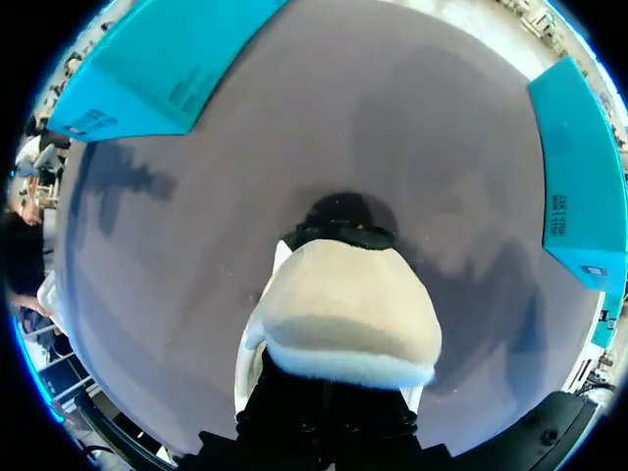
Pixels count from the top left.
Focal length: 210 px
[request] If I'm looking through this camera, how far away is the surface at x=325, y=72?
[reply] 14.5cm
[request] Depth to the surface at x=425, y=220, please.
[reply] 14.9cm
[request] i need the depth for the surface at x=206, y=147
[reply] 14.7cm
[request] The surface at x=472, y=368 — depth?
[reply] 15.4cm
